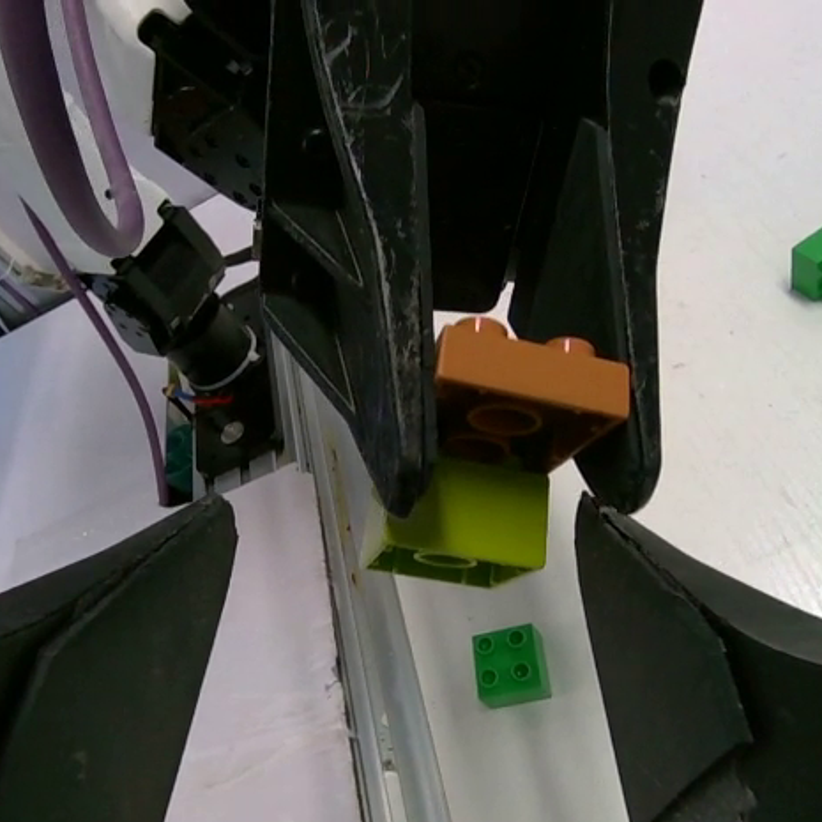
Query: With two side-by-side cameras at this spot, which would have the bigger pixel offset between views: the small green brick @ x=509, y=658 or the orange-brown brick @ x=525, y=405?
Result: the orange-brown brick
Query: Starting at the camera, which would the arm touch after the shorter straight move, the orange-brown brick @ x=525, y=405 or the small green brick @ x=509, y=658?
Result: the orange-brown brick
